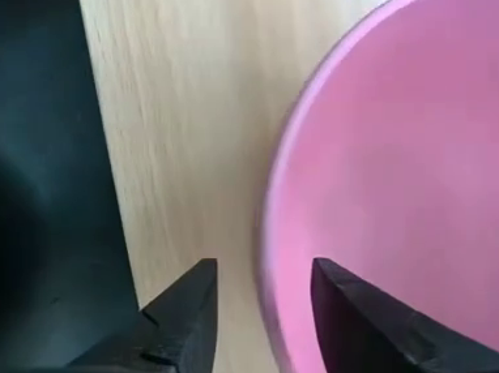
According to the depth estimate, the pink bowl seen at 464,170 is 15.8 centimeters from the camera.
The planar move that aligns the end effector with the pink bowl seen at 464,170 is 7.4 centimeters right and 1.5 centimeters up.
